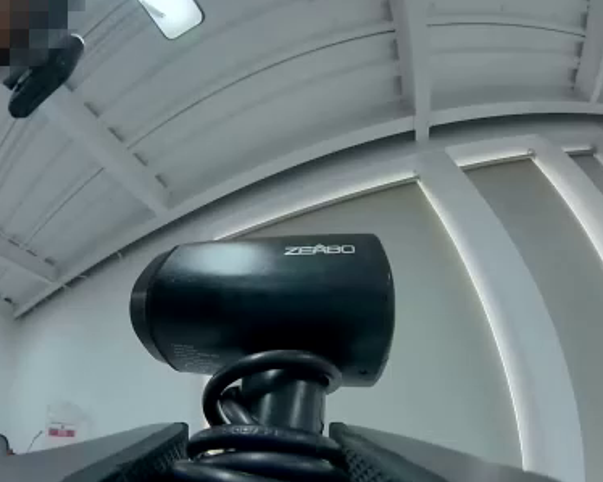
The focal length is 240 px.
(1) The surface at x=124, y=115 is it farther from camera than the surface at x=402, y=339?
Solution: yes
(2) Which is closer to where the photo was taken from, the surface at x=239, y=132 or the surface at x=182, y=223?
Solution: the surface at x=239, y=132
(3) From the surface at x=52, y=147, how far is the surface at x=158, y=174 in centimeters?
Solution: about 95 cm
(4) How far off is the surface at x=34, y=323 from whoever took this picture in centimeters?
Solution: about 229 cm
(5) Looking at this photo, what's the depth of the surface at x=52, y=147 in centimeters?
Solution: about 138 cm
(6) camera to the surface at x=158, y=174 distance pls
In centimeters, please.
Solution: about 192 cm
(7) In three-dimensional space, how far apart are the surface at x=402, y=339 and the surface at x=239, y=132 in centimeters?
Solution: about 181 cm
